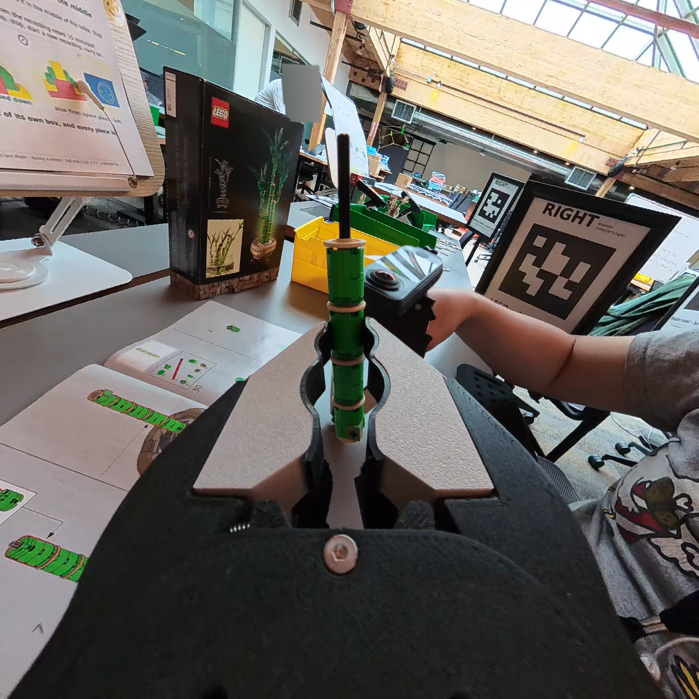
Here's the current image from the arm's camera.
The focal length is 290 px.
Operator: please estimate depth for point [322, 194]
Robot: 154.7 centimetres.
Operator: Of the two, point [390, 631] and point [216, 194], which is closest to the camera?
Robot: Point [390, 631].
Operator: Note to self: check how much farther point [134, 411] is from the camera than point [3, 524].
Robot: 7.6 centimetres.
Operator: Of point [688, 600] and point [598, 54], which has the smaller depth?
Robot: Point [688, 600].
